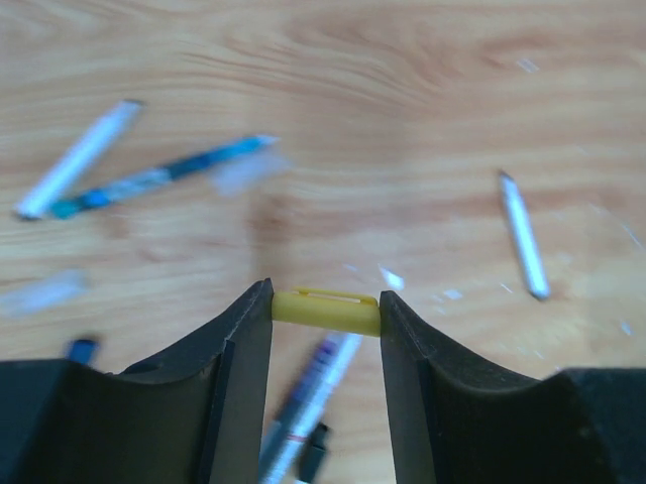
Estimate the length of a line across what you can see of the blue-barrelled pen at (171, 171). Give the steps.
True size ≈ 12.3 cm
Edges: (52, 214), (272, 136)
Size in the image = √((272 − 52)² + (214 − 136)²) = 233 px
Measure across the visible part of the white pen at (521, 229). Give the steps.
True size ≈ 8.5 cm
Edges: (505, 173), (541, 298)
Size in the image = √((541 − 505)² + (298 − 173)²) = 130 px
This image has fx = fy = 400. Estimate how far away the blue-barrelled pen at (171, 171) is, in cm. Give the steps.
Depth = focal length × true size ÷ size in the image = 400 × 12.3 ÷ 233 = 21.1 cm
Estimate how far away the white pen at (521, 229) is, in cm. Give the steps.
Depth = focal length × true size ÷ size in the image = 400 × 8.5 ÷ 130 = 26.2 cm
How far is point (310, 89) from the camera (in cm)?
22.7
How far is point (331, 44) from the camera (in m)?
0.23
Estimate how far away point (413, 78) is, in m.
0.24
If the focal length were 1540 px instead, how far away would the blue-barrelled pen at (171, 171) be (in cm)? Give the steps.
Depth = focal length × true size ÷ size in the image = 1540 × 12.3 ÷ 233 = 81.3 cm
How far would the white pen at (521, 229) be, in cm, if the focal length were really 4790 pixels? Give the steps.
Depth = focal length × true size ÷ size in the image = 4790 × 8.5 ÷ 130 = 313.2 cm
